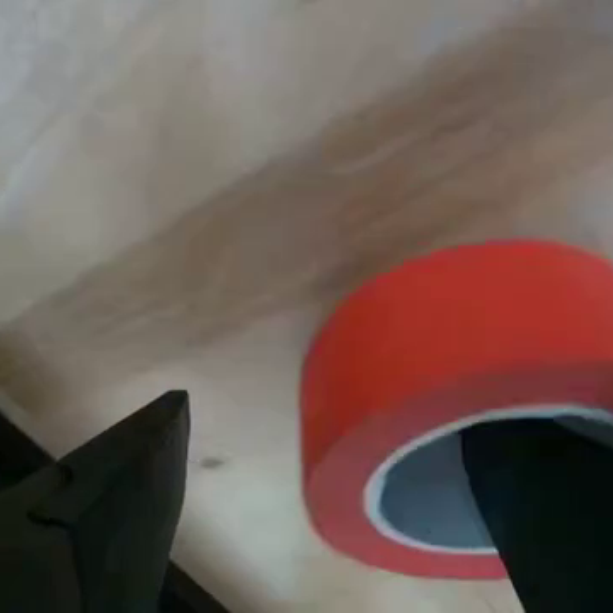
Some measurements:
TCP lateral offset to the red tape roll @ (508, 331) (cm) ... right by 2
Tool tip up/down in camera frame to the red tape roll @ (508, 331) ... up
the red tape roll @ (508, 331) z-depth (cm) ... 8
